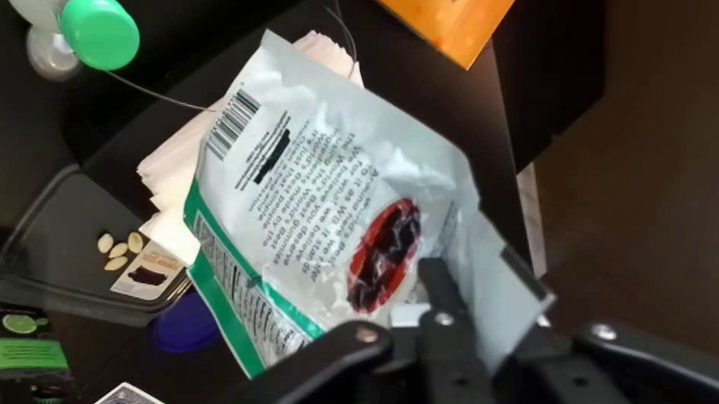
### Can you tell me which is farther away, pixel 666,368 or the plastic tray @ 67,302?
plastic tray @ 67,302

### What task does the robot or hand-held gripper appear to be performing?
Handling a food package

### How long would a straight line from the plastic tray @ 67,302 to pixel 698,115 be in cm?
97.4

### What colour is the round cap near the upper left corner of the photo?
The round cap is green.

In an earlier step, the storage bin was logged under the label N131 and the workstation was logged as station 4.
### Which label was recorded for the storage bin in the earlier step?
N131

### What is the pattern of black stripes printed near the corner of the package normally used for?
Scanning to identify the product

